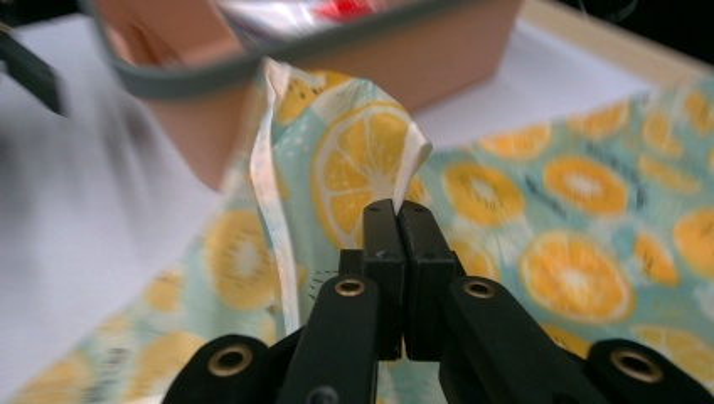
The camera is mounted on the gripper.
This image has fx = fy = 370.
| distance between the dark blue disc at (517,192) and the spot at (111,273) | no dark blue disc in view |
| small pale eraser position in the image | can't see any small pale eraser |
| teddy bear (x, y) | not in frame |
| pixel of the bin | (438,58) |
